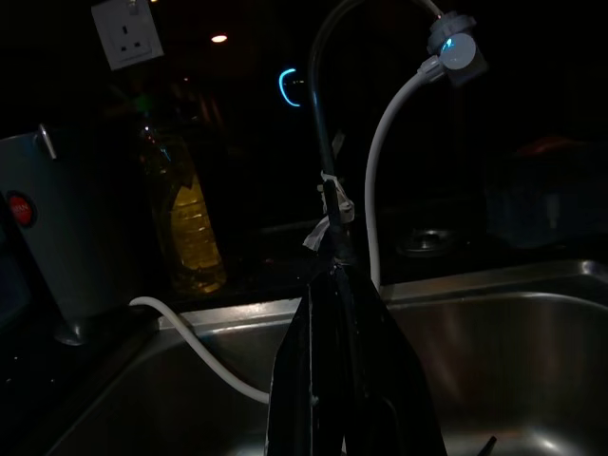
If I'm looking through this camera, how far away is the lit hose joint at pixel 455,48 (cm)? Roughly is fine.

about 31 centimeters

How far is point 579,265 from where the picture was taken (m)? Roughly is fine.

about 0.40 meters

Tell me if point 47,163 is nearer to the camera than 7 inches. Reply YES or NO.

NO

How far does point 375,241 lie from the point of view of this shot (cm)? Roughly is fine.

about 42 centimeters

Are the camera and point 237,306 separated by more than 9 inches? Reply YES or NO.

YES

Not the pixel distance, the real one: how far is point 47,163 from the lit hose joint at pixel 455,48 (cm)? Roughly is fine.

about 45 centimeters

